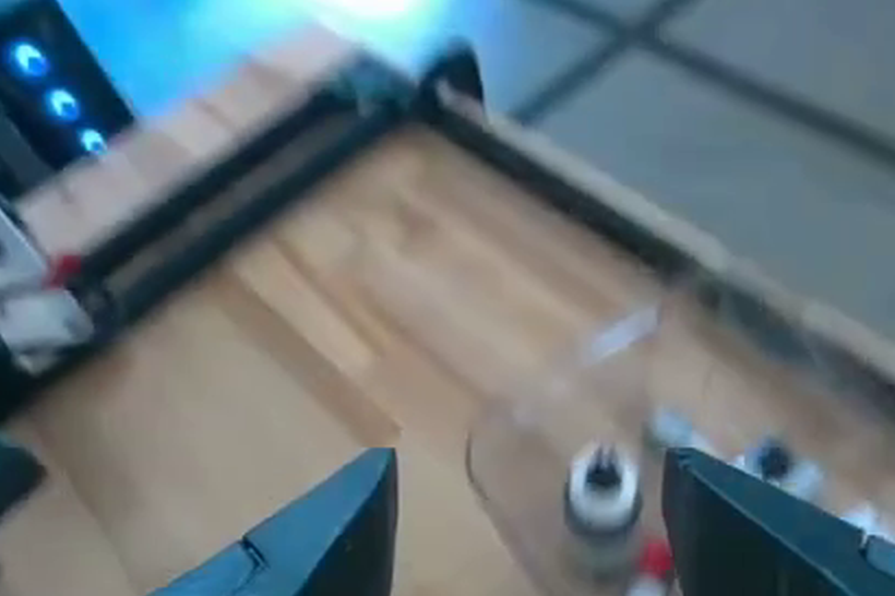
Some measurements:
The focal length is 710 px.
Right now, the small bottle at column 601, row 487 is 19.1 centimetres from the gripper tips.
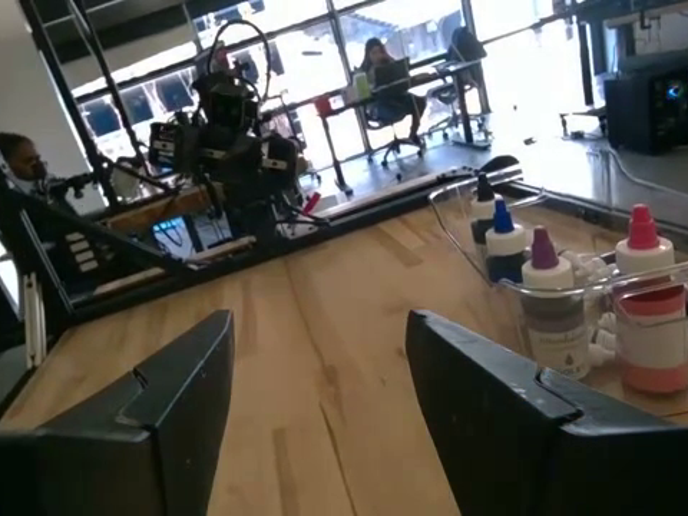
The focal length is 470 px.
Right now, the small bottle at column 553, row 310 is 23.1 centimetres from the gripper tips.
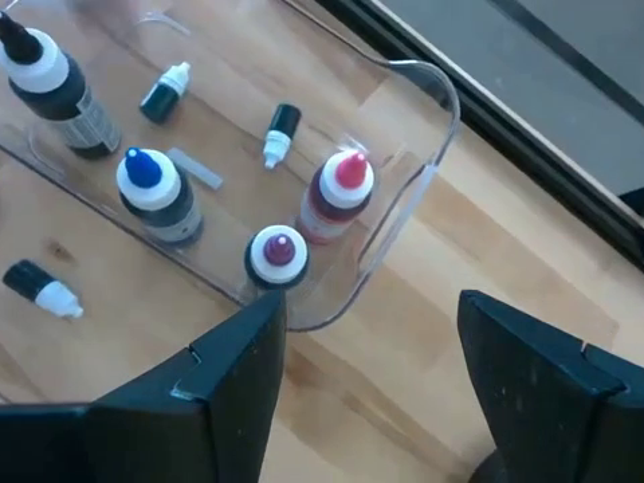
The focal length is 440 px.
Right now, the small dark food coloring bottle at column 50, row 86 is 22.1 centimetres from the gripper tips.
